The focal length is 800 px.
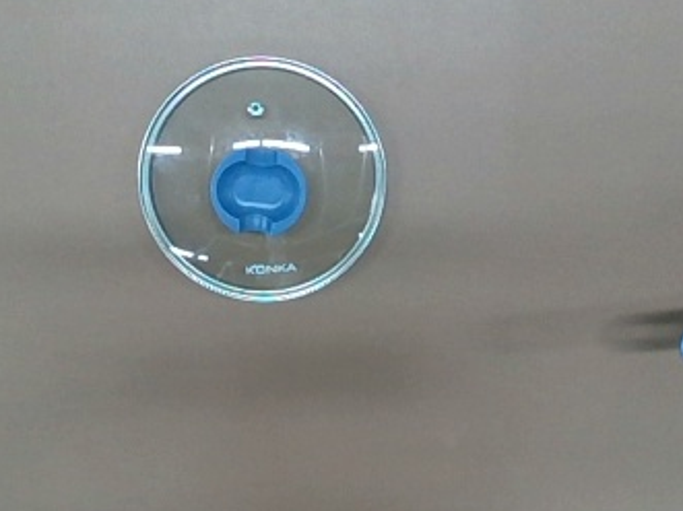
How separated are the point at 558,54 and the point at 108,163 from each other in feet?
1.05

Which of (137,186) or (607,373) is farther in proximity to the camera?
(607,373)

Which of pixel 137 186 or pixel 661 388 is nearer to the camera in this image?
pixel 137 186

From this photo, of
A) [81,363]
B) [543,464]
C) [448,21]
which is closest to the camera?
[448,21]

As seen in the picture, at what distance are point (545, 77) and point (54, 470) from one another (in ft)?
1.52

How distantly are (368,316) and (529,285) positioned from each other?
121 mm

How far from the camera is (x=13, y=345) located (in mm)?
580

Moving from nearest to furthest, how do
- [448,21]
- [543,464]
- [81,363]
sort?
[448,21]
[81,363]
[543,464]

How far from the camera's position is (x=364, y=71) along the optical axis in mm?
551

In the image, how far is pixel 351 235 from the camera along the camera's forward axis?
57.6cm

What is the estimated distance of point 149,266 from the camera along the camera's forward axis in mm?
573

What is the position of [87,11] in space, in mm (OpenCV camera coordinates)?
(-170, -163, 532)

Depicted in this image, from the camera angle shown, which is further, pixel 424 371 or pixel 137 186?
pixel 424 371

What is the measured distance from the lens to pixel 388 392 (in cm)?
60.4

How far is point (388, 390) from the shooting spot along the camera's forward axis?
604 millimetres

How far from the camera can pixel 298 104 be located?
553 millimetres

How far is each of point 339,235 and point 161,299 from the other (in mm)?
137

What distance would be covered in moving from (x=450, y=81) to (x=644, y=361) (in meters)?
0.26

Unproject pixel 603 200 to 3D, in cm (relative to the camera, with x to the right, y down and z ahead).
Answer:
(18.9, -3.9, 58.1)

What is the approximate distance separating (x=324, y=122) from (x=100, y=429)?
285 mm

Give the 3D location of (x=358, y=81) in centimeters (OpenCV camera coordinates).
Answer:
(1.1, -12.0, 55.3)

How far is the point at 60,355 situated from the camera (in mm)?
584

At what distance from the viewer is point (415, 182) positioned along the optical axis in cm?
57.0
